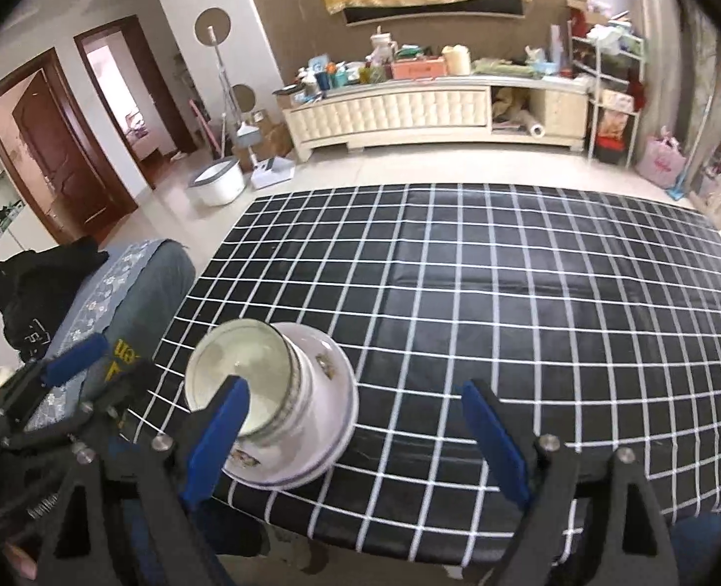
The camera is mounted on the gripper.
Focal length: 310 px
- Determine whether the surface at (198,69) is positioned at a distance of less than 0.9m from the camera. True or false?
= false
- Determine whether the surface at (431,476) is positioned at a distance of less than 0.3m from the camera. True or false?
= true
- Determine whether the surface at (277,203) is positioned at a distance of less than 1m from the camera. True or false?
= true
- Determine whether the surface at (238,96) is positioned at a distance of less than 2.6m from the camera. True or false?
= true
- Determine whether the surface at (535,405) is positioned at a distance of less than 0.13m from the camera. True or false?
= false
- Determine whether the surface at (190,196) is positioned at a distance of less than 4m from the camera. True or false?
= true
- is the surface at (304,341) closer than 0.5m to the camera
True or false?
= true
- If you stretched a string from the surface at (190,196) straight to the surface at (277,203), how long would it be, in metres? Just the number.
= 1.756
